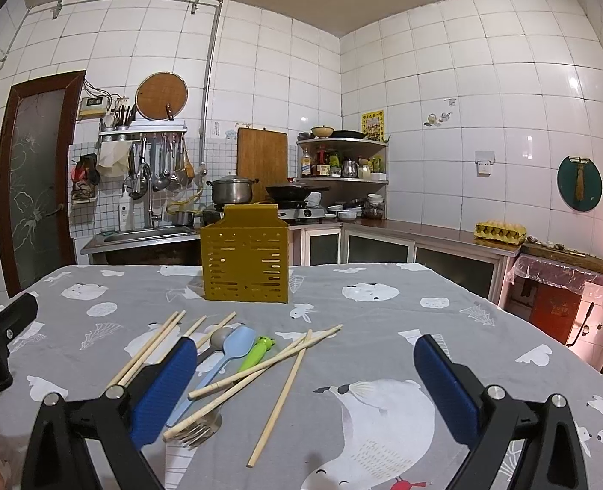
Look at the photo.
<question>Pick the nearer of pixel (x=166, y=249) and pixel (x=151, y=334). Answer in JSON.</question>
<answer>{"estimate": "pixel (x=151, y=334)"}</answer>
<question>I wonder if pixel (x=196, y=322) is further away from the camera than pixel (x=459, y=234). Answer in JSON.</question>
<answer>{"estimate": false}</answer>
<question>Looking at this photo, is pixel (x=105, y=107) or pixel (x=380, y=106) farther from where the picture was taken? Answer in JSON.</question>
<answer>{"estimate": "pixel (x=380, y=106)"}</answer>
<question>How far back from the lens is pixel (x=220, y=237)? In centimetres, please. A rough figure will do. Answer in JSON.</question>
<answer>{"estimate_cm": 43}</answer>
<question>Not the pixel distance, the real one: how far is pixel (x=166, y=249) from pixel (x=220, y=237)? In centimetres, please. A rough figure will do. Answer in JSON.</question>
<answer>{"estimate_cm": 92}</answer>
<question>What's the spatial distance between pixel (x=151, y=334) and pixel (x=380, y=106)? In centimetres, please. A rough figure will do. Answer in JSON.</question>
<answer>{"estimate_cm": 234}</answer>
